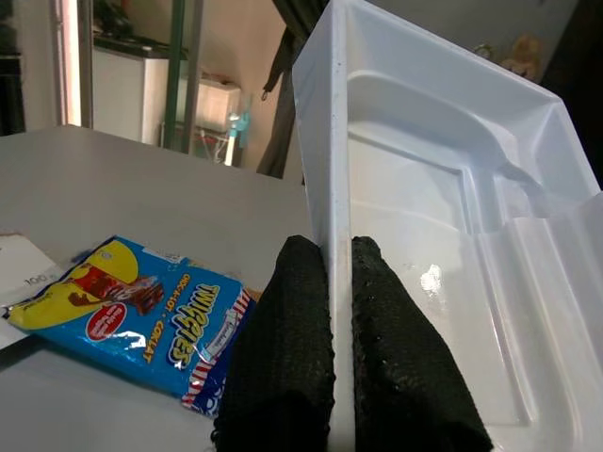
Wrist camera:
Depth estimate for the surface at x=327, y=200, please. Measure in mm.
86 mm.
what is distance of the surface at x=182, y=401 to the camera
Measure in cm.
22 cm.
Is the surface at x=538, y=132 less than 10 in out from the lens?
Yes.
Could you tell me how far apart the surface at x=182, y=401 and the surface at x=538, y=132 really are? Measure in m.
0.23 m.
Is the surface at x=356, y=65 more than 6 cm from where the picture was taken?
Yes.
